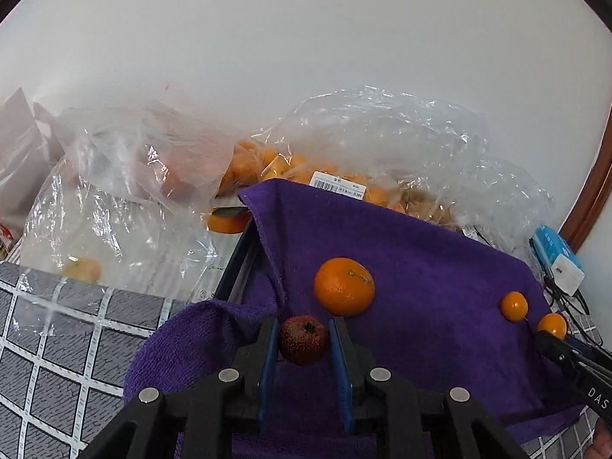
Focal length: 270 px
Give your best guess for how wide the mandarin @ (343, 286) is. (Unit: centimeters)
Around 4.1cm
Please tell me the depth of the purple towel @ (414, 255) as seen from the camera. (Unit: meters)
Around 0.246m
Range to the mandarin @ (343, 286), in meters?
Around 0.162m
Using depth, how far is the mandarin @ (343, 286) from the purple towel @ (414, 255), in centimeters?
Around 12.2cm
